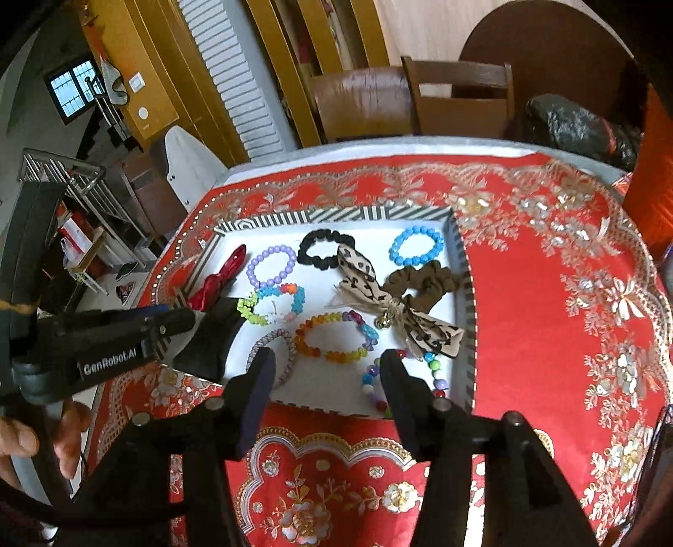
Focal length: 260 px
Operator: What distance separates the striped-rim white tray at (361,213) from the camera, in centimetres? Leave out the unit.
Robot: 30.1
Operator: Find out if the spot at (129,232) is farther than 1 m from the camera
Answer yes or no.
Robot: Yes
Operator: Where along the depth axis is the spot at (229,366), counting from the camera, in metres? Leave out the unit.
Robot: 0.255
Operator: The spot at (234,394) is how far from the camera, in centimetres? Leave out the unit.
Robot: 8.5
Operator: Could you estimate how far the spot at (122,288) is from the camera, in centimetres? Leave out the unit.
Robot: 183.5
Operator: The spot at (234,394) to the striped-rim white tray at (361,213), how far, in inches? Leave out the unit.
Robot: 10.4
